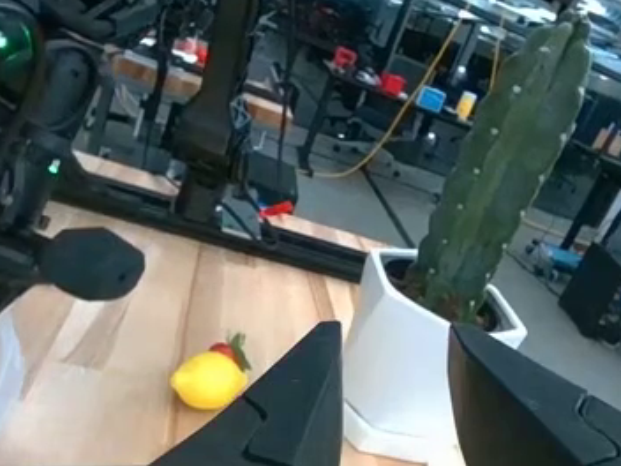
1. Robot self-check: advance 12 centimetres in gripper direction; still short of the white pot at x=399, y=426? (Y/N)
Y
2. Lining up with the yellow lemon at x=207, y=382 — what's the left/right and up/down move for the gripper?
left: 12.2 centimetres / down: 18.9 centimetres
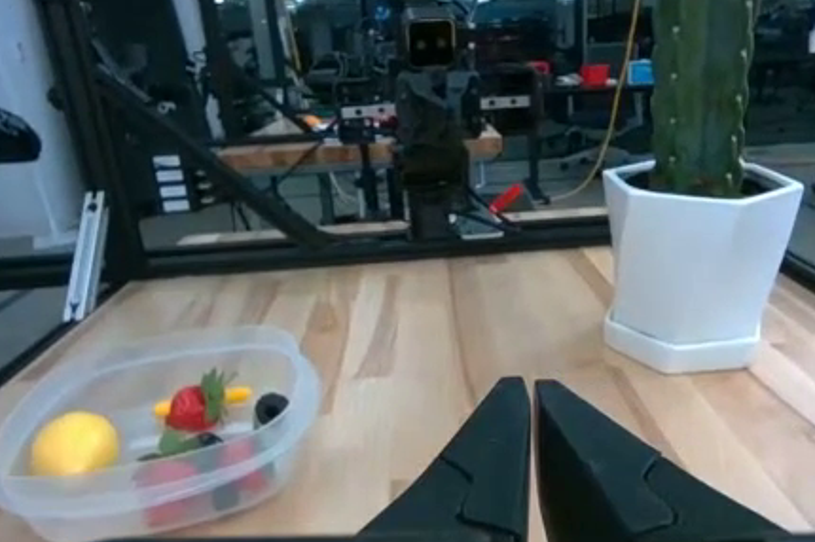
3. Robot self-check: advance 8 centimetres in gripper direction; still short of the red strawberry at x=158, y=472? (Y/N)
Y
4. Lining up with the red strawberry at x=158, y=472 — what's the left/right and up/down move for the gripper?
left: 17.6 centimetres / down: 13.6 centimetres
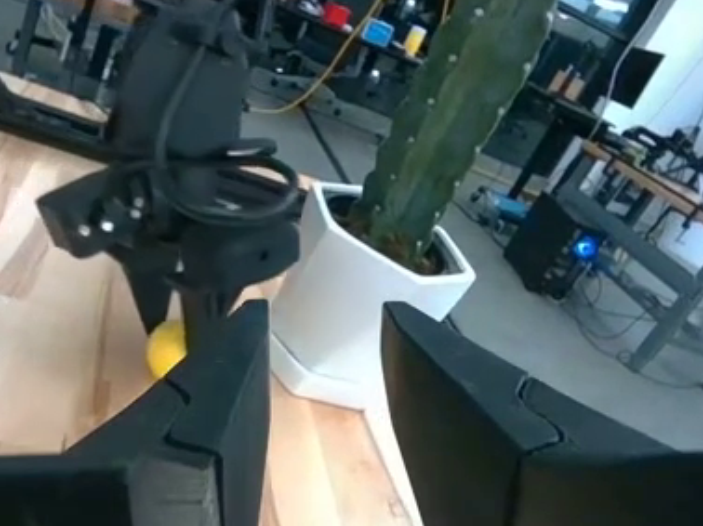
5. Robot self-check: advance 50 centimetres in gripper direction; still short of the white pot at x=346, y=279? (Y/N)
N
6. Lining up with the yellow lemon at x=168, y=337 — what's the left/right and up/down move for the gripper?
left: 8.6 centimetres / down: 15.2 centimetres
